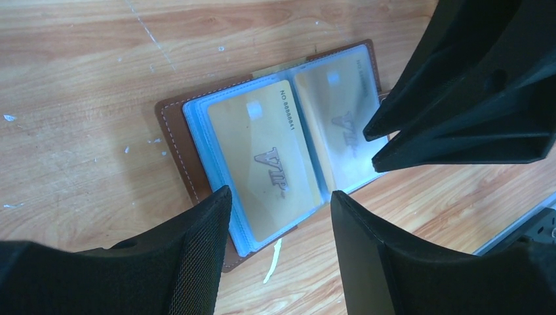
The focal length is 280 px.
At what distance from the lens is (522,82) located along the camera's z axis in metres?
0.097

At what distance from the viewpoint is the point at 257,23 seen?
169mm

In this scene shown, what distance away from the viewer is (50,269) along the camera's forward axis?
3.8 centimetres

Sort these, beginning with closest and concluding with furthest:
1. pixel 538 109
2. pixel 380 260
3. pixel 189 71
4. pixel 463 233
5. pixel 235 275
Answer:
1. pixel 380 260
2. pixel 538 109
3. pixel 189 71
4. pixel 235 275
5. pixel 463 233

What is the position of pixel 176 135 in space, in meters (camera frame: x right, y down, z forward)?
(-0.053, -0.012, 0.141)

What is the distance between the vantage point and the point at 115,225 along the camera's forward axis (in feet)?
0.487

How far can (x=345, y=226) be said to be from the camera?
0.114 metres

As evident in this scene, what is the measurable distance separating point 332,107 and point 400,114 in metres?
0.042

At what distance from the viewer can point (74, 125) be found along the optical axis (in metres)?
0.135

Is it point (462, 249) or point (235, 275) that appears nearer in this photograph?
point (235, 275)

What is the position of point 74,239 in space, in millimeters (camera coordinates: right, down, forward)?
(-105, 40, 141)

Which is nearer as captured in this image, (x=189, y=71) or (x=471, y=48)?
(x=471, y=48)

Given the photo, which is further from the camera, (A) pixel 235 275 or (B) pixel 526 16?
(A) pixel 235 275

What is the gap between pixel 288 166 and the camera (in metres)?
0.175

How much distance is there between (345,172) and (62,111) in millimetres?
165

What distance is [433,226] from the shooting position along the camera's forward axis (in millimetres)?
273

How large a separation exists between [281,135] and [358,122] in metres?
0.059

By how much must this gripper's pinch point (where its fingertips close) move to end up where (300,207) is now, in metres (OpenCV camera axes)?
(0.012, 0.012, 0.033)

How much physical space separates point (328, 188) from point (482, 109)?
0.100 meters

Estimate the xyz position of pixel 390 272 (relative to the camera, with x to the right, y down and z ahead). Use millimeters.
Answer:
(26, 27, 68)

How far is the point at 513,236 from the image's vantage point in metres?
0.343

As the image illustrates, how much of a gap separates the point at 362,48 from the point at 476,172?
206mm

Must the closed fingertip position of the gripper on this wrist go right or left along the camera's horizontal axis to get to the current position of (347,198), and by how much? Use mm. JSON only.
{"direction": "right", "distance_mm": 30}

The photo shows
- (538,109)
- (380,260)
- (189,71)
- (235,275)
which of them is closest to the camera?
(380,260)

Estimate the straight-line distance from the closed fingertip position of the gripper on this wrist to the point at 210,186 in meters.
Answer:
0.039

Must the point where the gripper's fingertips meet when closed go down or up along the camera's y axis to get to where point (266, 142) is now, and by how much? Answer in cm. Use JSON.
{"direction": "up", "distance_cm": 2.9}

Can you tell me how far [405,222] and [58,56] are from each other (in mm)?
268
